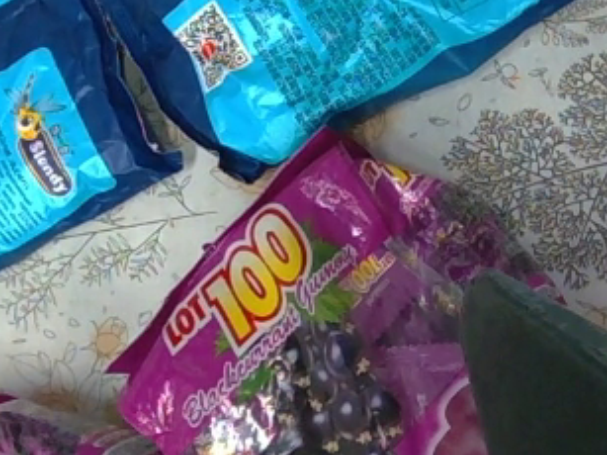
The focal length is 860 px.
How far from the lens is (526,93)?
0.331 meters

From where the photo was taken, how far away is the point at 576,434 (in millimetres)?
106

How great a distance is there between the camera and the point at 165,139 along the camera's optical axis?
38.5 cm

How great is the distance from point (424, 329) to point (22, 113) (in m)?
0.202

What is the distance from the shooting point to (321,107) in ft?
1.048

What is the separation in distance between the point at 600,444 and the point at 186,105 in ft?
0.868

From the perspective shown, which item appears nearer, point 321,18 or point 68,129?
point 321,18

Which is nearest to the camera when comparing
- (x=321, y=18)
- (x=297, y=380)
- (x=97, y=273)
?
(x=297, y=380)

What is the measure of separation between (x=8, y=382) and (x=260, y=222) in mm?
187

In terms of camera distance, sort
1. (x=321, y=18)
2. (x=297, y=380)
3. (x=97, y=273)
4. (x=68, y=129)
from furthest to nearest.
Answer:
1. (x=97, y=273)
2. (x=68, y=129)
3. (x=321, y=18)
4. (x=297, y=380)

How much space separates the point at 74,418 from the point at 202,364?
83 mm

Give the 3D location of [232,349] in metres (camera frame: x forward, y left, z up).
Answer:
(0.306, 0.026, -0.043)

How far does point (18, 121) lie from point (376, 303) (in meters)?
0.185

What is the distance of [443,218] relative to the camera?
313 mm

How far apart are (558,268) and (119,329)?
0.633ft

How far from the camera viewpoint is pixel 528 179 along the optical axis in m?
0.330

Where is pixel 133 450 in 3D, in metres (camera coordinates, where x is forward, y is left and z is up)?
(0.337, 0.068, -0.088)

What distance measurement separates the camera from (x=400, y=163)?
1.138ft

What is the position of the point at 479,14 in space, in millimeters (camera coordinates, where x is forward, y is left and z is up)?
(306, -62, 76)

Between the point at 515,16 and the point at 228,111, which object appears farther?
the point at 228,111

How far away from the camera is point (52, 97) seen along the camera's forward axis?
371mm

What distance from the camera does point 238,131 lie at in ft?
1.086

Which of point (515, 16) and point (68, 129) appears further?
point (68, 129)
